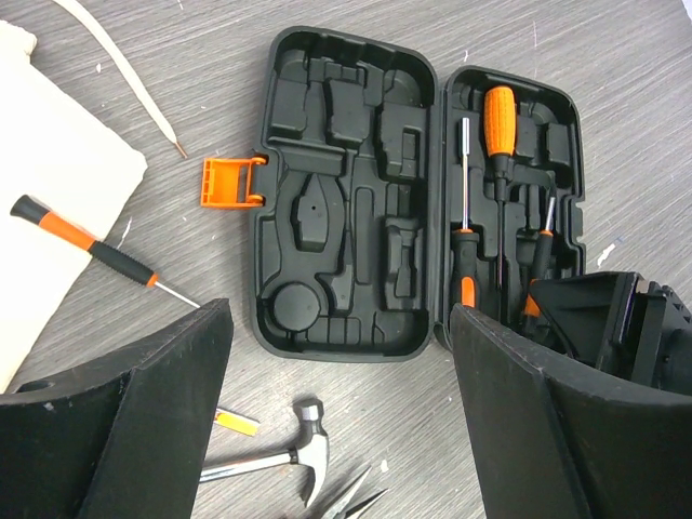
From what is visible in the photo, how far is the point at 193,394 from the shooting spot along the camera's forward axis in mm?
111

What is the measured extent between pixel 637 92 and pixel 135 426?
582 millimetres

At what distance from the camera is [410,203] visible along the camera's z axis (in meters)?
0.363

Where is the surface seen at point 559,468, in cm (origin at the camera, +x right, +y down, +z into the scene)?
(3.8, 3.7, 7.4)

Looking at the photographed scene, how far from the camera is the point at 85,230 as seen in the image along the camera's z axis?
28.3 cm

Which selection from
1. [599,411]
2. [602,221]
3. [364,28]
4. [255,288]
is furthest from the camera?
[602,221]

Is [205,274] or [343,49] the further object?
[343,49]

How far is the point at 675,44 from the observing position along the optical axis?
499 millimetres

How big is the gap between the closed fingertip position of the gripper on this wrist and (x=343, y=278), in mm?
178

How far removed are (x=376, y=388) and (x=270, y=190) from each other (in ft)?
0.591

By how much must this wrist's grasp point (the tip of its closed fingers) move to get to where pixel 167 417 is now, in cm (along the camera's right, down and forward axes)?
(-3.8, 1.9, -5.4)

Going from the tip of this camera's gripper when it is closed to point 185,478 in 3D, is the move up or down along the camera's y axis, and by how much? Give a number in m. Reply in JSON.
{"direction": "down", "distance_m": 0.038}

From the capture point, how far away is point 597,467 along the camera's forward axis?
0.064 m

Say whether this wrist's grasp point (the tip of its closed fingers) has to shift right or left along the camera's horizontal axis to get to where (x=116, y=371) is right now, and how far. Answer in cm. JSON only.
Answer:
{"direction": "left", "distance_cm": 4.3}

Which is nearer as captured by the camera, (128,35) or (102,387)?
(102,387)

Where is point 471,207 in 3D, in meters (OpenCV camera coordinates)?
(0.107, -0.046, 0.363)

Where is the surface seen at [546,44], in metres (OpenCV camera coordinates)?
(0.209, -0.226, 0.439)

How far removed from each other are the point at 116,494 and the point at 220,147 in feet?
0.947

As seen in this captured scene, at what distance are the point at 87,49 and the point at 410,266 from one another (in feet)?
0.951

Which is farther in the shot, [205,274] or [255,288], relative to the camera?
[205,274]

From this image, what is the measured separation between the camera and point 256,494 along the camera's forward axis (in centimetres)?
31.3

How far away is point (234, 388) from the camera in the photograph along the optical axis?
0.315 meters

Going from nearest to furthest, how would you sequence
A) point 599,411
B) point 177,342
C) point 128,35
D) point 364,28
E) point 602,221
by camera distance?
point 599,411, point 177,342, point 128,35, point 364,28, point 602,221

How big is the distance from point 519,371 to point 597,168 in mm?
440

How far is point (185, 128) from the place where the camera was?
0.321 m

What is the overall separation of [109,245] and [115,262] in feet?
0.071

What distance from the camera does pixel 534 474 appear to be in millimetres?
84
